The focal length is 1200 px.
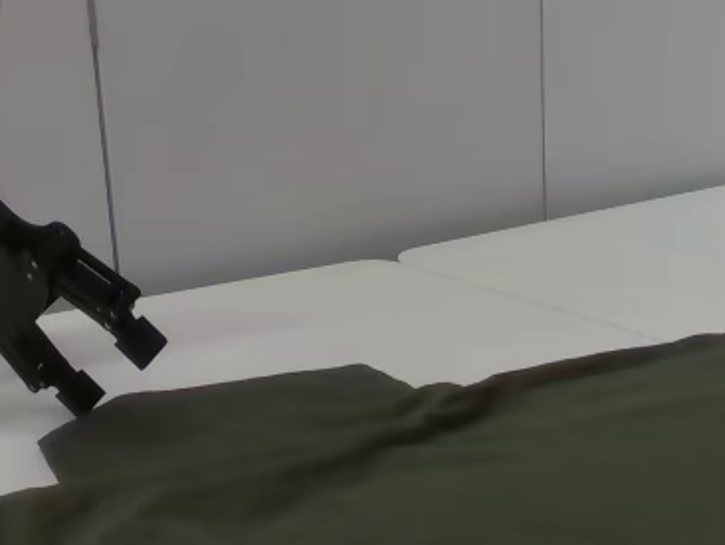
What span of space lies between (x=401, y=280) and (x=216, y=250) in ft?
0.512

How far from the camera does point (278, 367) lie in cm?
68.6

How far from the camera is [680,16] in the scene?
1.101m

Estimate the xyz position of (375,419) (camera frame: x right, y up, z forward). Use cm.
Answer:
(0.6, -7.1, 58.4)

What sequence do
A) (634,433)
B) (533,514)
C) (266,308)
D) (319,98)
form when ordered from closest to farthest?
(533,514) < (634,433) < (266,308) < (319,98)

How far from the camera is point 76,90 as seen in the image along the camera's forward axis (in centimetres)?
85.0

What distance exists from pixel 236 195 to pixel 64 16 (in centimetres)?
19.1

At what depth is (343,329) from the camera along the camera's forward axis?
0.756 metres

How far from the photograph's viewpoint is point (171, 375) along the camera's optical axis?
68.3 cm

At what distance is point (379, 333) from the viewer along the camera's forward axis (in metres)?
0.743

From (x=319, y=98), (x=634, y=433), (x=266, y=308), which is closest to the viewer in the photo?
(x=634, y=433)

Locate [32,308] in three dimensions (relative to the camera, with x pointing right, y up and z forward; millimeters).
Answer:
(-163, -18, 585)

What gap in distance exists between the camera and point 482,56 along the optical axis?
1.012m

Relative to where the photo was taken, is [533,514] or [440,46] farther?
[440,46]

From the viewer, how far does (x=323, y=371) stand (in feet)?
2.163

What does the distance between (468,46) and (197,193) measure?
266 mm

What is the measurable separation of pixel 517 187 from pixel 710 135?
0.215 m

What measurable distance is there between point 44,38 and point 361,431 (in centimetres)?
42.4

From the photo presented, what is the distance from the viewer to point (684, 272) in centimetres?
84.8

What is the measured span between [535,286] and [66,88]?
36.0cm

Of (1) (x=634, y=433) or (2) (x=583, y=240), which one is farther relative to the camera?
(2) (x=583, y=240)

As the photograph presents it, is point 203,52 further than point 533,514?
Yes

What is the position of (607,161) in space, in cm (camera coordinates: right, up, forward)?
(22.0, 10.1, 109.9)
